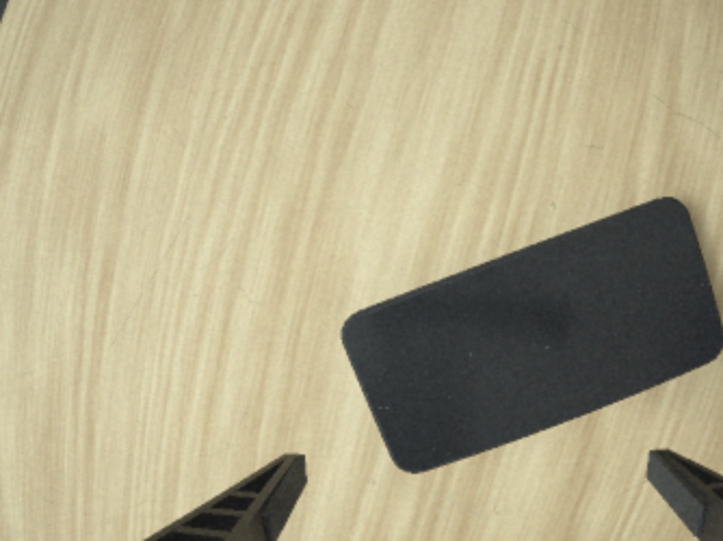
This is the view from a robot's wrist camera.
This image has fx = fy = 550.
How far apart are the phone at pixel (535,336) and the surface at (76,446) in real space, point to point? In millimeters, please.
roughly 224 mm
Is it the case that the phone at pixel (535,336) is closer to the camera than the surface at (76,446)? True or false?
true
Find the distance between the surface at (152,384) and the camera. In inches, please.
roughly 9.2 in
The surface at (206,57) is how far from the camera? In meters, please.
roughly 0.220 m
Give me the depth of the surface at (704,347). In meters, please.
roughly 0.184 m
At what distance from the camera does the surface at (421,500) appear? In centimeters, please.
roughly 21.6 cm
